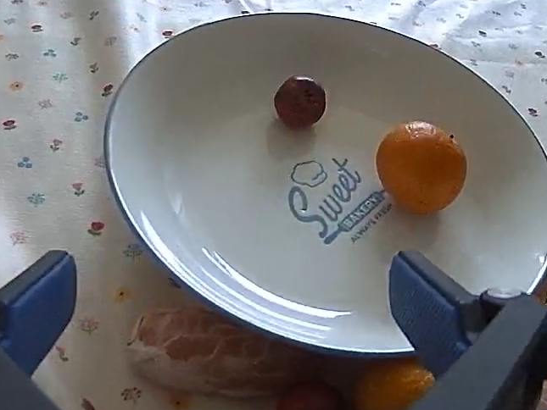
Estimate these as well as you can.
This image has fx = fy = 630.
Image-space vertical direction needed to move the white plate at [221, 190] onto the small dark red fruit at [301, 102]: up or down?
Up.

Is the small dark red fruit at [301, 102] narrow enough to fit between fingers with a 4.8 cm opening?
Yes.

